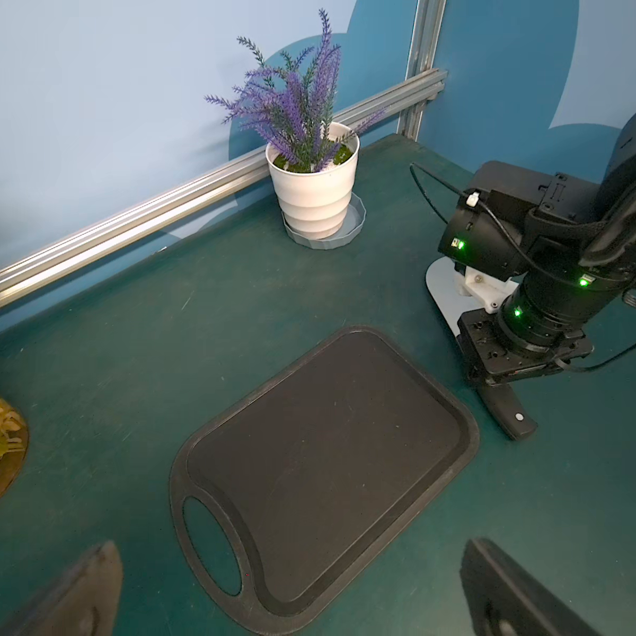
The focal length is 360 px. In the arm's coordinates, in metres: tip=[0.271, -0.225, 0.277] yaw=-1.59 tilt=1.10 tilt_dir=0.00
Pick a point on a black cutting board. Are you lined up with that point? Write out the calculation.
Black cutting board: at (319, 457)
Where the gripper would land if lowered vertically: (308, 589)
Error right in the picture ~ 0.014 m
Error up in the picture ~ 0.105 m
Picture right, in the arm's axes = (cos(yaw), sin(yaw)) = (cos(-1.59), sin(-1.59)) = (-0.019, -1.000)
Picture up, in the arm's axes = (-sin(yaw), cos(yaw)) = (1.000, -0.019)
Move = error right * picture right + error up * picture up = 0.014 * (-0.019, -1.000) + 0.105 * (1.000, -0.019) = (0.105, -0.016) m
Goal = tip + move = (0.271, -0.225) + (0.105, -0.016) = (0.376, -0.241) m
Length of the move = sqrt(0.105**2 + (-0.016)**2) = 0.106 m
Lined up (within 0.02 m)? 0.106 >= 0.02, so no
